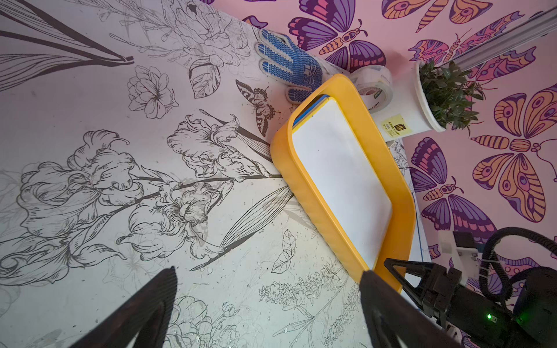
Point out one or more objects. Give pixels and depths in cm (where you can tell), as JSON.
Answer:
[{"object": "blue-edged board", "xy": [317, 103]}, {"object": "storage box", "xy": [301, 192], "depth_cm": 30.3}]

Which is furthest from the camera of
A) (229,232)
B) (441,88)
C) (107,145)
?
(441,88)

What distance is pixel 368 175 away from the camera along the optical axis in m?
0.458

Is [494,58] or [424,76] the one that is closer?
[424,76]

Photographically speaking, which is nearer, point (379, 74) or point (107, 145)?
point (107, 145)

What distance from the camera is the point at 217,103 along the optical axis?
293mm

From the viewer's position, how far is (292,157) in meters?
0.265

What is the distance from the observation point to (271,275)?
0.945 ft

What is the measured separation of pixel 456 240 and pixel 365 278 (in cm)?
37.8

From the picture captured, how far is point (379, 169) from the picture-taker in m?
0.462

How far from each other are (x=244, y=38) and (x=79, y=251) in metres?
0.363

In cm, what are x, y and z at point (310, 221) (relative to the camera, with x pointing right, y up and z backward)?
(7.4, -8.6, -35.3)

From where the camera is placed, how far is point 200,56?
0.962 ft

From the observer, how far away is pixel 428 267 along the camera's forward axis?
1.080ft

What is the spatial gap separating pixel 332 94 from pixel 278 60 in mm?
127

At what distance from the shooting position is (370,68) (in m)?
0.434

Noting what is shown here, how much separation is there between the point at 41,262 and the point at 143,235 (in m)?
0.074

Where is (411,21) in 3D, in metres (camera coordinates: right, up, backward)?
(0.317, 0.310, -0.432)
